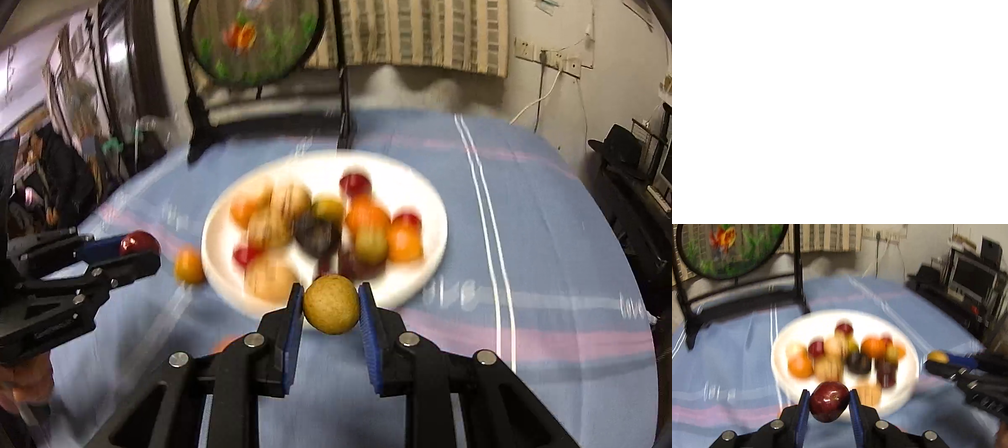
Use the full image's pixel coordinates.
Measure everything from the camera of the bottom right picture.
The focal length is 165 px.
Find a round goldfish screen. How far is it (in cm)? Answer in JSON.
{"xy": [732, 230], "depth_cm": 26.4}
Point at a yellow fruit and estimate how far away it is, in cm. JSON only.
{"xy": [938, 357], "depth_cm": 16.0}
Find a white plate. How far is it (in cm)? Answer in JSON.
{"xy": [909, 353], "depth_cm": 28.4}
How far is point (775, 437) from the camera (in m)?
0.067
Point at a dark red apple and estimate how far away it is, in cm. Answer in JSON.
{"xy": [829, 405], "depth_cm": 10.5}
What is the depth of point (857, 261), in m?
1.054
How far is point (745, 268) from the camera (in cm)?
34.5
